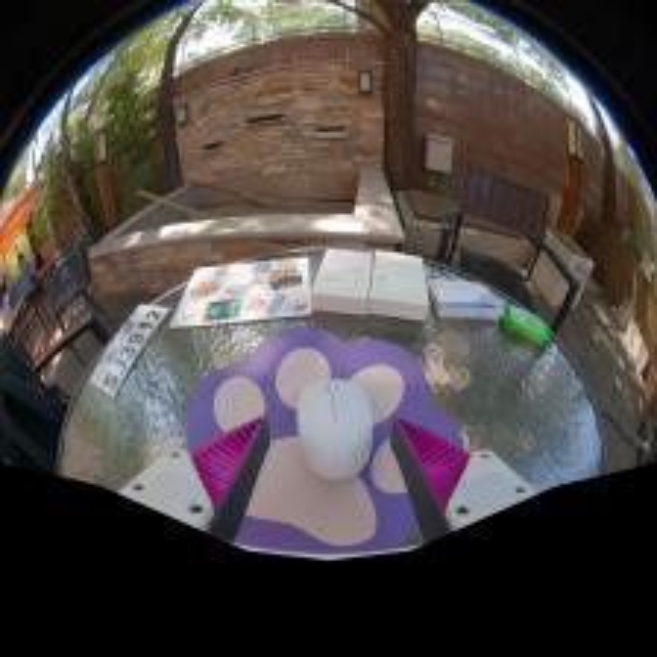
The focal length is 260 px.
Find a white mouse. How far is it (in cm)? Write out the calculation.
Pixel: (332, 415)
Endpoints: (300, 428), (371, 428)
Size in pixels = 371 - 300 = 71 px
Real size: about 5.4 cm
Depth = focal length * real size / size in pixels = 260 * 5.4 / 71 = 19.8 cm
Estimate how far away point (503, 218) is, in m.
0.915
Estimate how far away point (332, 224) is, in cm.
118.0
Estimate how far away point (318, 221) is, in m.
1.222
